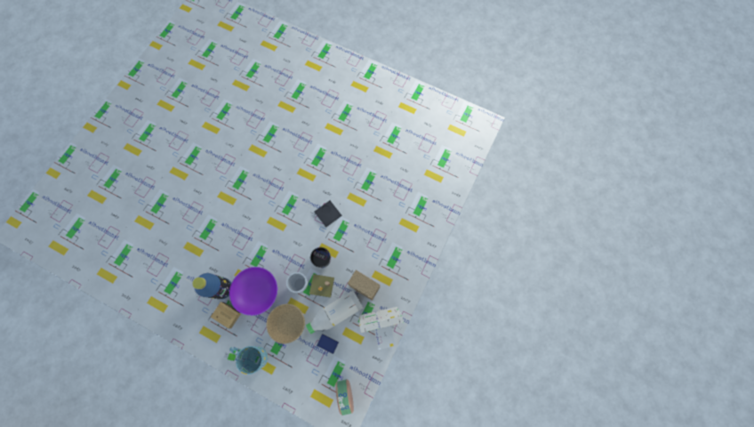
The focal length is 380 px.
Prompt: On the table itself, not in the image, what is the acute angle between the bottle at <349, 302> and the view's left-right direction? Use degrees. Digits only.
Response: 31

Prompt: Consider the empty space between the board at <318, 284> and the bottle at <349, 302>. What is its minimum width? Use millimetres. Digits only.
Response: 21

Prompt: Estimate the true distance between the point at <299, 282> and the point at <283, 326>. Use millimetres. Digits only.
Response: 134

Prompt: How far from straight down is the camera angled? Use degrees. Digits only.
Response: 16

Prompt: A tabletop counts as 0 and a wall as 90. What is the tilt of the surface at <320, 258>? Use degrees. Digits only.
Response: 0

